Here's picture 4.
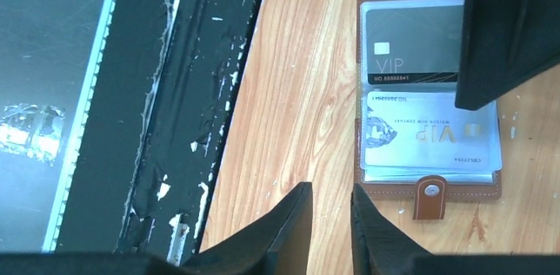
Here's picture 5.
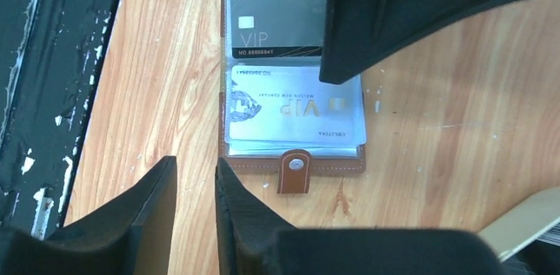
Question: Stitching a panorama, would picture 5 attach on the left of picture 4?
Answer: no

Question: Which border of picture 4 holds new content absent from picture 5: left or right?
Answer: left

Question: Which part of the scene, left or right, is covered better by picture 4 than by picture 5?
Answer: left

